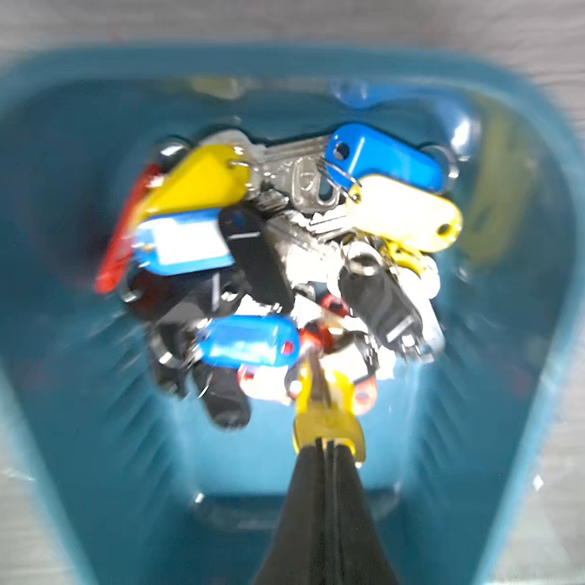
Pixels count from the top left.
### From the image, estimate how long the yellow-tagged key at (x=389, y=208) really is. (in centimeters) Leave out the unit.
4.7

